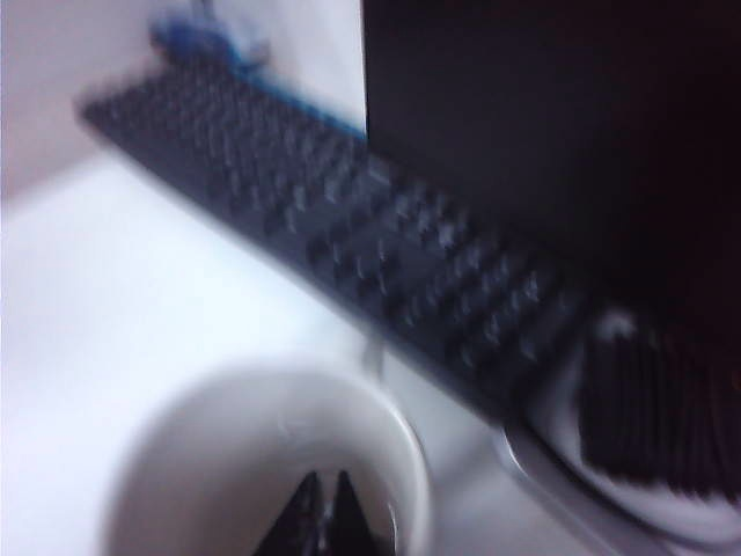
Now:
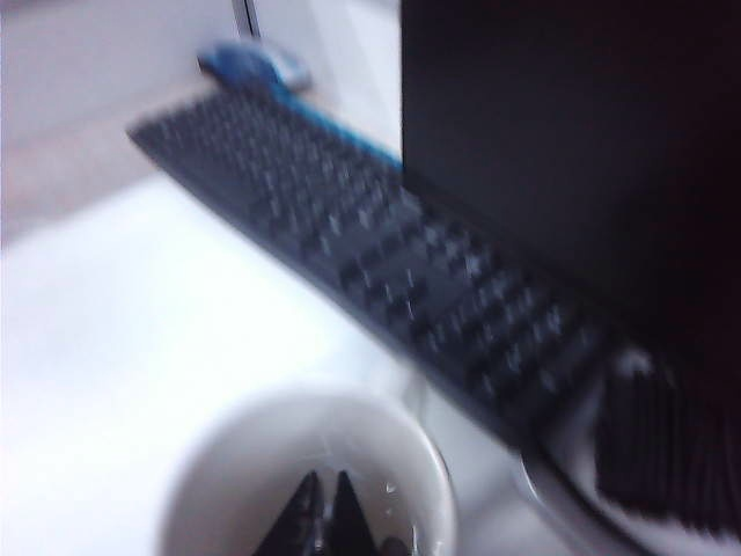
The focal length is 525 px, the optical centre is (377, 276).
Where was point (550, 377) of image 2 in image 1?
[530, 345]
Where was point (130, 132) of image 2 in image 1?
[75, 111]
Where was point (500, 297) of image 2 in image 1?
[475, 266]
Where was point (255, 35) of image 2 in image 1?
[208, 3]
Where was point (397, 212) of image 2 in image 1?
[365, 184]
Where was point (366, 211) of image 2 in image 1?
[332, 184]
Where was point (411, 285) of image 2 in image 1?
[382, 259]
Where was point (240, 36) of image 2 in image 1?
[192, 6]
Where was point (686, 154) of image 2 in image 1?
[670, 92]
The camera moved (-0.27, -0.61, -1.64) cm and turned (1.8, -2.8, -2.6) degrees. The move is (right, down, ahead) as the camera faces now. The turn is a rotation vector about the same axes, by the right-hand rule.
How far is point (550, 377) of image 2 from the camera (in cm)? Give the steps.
Match in image 1: (530, 345)
Lens distortion: small
Without the rotation = (530, 345) rotated by (-1.8, 2.8, 2.6) degrees = (555, 371)
Shift in y = 371 - 377 = -6 px, too small to triangulate
Estimated depth ≈ 28.0 cm
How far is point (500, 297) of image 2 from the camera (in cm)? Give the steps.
Match in image 1: (475, 266)
Lens distortion: small
Without the rotation = (475, 266) rotated by (-1.8, 2.8, 2.6) degrees = (502, 288)
Shift in y = 288 - 297 = -9 px, too small to triangulate
Estimated depth ≈ 32.1 cm
